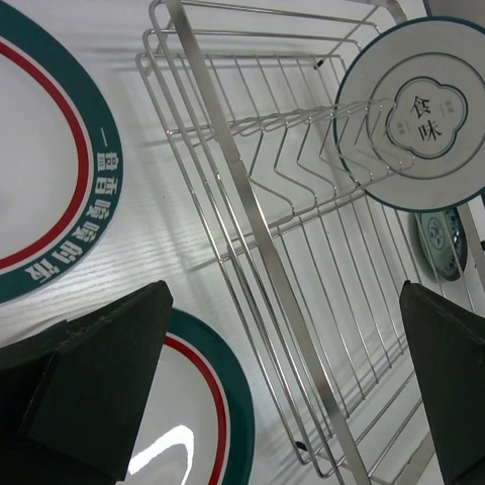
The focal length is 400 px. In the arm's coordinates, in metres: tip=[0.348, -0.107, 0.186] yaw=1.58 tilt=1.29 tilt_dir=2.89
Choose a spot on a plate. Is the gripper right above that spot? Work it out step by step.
Plate: pixel (46, 138)
Going straight down, the gripper lands at: (121, 330)
Gap right in the image ≈ -0.069 m
Gap up in the image ≈ 0.120 m
Image right, in the arm's axes = (cos(yaw), sin(yaw)) = (cos(1.58), sin(1.58)) = (-0.009, 1.000)
Image up, in the arm's axes = (-sin(yaw), cos(yaw)) = (-1.000, -0.009)
Move = gap right · image right + gap up · image up = -0.069 · (-0.009, 1.000) + 0.120 · (-1.000, -0.009) = (-0.119, -0.070) m
Target = tip + move = (0.348, -0.107) + (-0.119, -0.070) = (0.229, -0.177) m
Length of the move = √((-0.119)² + (-0.070)²) = 0.138 m
Lined up (within 0.02 m)? 0.138 ≥ 0.02, so no
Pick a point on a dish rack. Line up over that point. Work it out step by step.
Dish rack: pixel (315, 258)
Going straight down, the gripper lands at: (121, 330)
Gap right in the image ≈ 0.193 m
Gap up in the image ≈ 0.090 m
Image right, in the arm's axes = (cos(yaw), sin(yaw)) = (cos(1.58), sin(1.58)) = (-0.009, 1.000)
Image up, in the arm's axes = (-sin(yaw), cos(yaw)) = (-1.000, -0.009)
Move = gap right · image right + gap up · image up = 0.193 · (-0.009, 1.000) + 0.090 · (-1.000, -0.009) = (-0.092, 0.192) m
Target = tip + move = (0.348, -0.107) + (-0.092, 0.192) = (0.256, 0.085) m
Length of the move = √((-0.092)² + 0.192²) = 0.213 m
Lined up before the move (within 0.02 m)? 0.213 ≥ 0.02, so no
